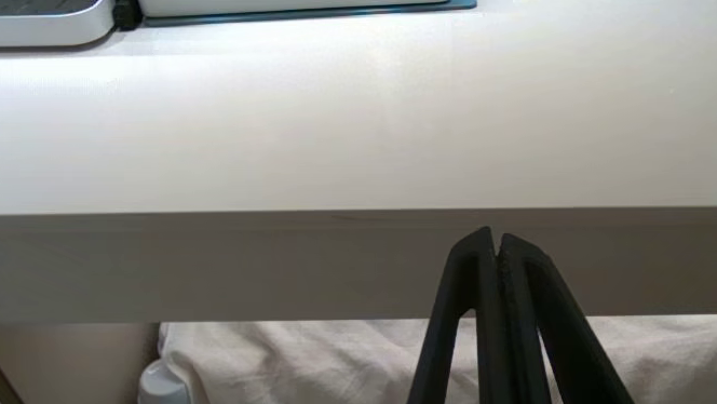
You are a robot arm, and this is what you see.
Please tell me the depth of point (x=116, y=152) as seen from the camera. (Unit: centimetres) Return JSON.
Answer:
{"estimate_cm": 49.0}
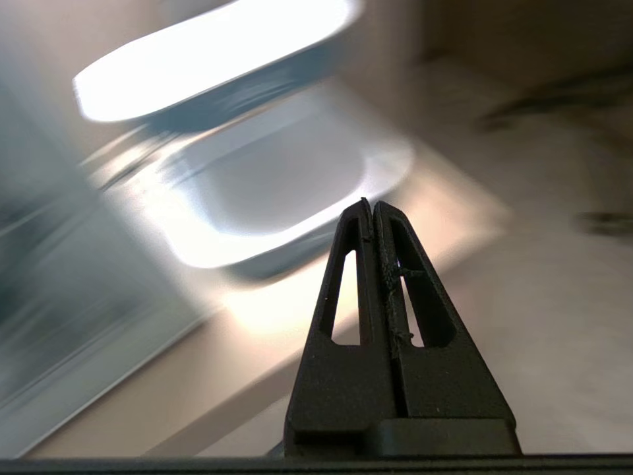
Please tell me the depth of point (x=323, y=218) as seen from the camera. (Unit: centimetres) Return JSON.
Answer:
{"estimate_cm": 63.7}
